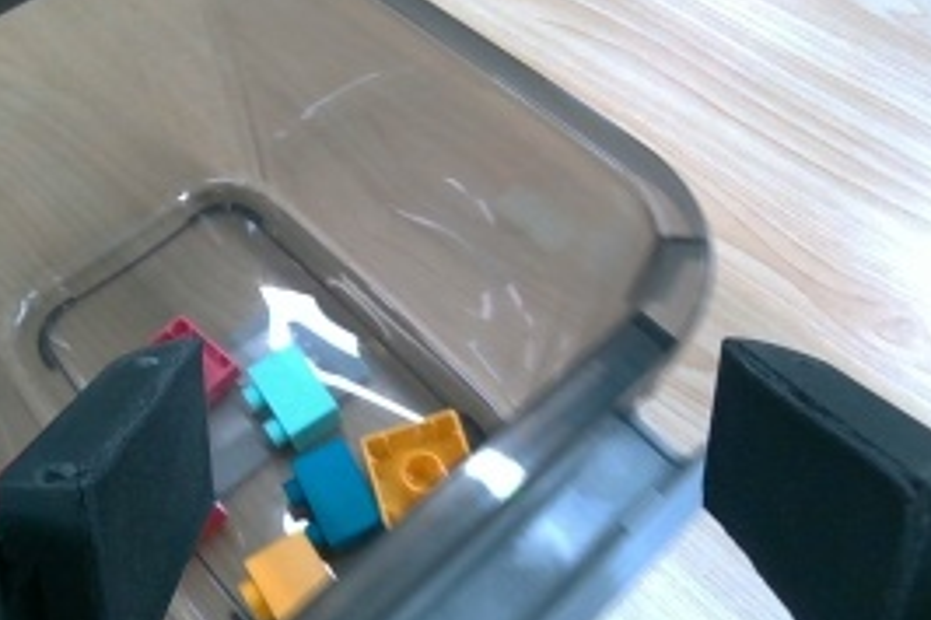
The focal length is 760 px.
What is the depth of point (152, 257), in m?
0.319
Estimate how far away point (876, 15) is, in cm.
36.5
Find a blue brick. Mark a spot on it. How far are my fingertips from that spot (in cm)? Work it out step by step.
Where the fingertips would meet: at (457, 383), depth ≈ 11.2 cm
Blue brick: at (330, 488), depth ≈ 24.3 cm
Forward = object depth - fingertip depth = 24.3 - 11.2 = 13.1 cm
Right of the fingertips ≈ -3.0 cm
Down from the fingertips ≈ 4.1 cm
Straight-line distance = sqrt(forward^2 + right^2 + down^2) = sqrt(13.1^2 + (-3.0)^2 + 4.1^2) = 14.1 cm
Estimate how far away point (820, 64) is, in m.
0.350
